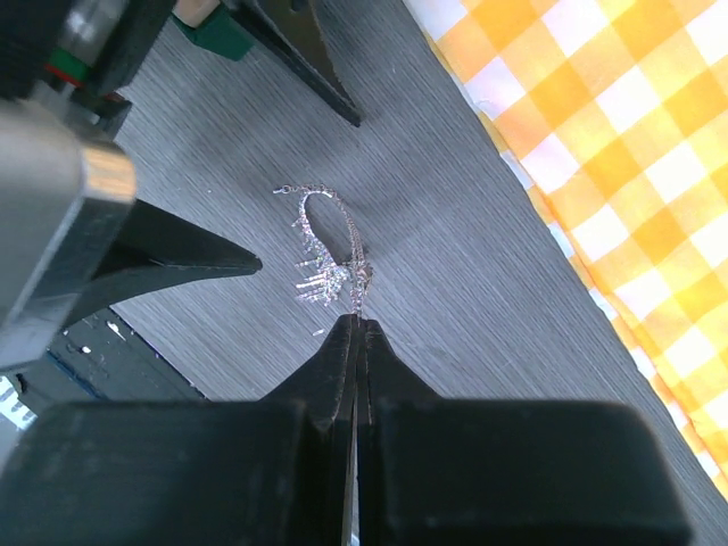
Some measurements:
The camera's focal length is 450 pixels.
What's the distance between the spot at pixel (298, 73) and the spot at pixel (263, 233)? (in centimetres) 13 centimetres.
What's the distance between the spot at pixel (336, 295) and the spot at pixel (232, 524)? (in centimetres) 25 centimetres.
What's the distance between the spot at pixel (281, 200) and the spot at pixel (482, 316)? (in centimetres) 14 centimetres.
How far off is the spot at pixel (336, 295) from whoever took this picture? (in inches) 11 inches.
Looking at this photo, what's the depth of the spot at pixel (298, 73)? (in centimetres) 16 centimetres.
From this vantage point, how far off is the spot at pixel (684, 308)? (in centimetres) 27 centimetres.
